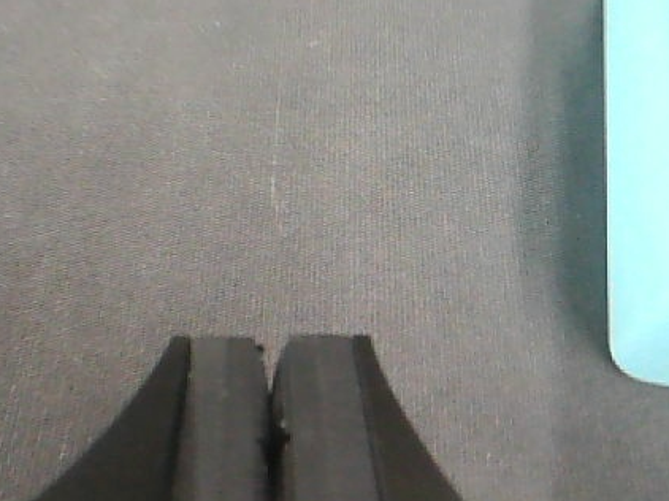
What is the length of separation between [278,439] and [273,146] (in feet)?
0.927

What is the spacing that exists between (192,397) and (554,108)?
32.1 centimetres

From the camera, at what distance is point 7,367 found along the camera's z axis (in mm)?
313

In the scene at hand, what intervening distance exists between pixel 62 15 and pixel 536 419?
29.3cm

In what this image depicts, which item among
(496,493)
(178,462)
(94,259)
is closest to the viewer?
(178,462)

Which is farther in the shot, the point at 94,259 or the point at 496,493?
the point at 94,259

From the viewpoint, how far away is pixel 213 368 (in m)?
0.099

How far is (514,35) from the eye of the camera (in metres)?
0.397

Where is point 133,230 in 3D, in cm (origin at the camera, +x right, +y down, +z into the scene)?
(-8.8, -0.8, 34.1)

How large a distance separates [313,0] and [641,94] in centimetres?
16.7

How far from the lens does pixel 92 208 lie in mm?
344

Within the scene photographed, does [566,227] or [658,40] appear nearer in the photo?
[658,40]

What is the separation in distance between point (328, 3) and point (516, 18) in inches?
3.74

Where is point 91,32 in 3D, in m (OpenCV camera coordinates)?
(-0.124, -0.111, 0.384)

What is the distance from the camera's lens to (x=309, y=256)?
1.120ft

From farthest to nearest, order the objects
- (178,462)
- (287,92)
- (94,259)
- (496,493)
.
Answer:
(287,92) → (94,259) → (496,493) → (178,462)

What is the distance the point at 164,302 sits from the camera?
0.329 m

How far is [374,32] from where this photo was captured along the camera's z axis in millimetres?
393

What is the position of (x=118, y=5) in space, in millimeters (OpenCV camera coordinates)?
(-113, -128, 392)

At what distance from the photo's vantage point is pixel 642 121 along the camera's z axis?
317mm

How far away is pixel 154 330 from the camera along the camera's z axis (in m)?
0.324
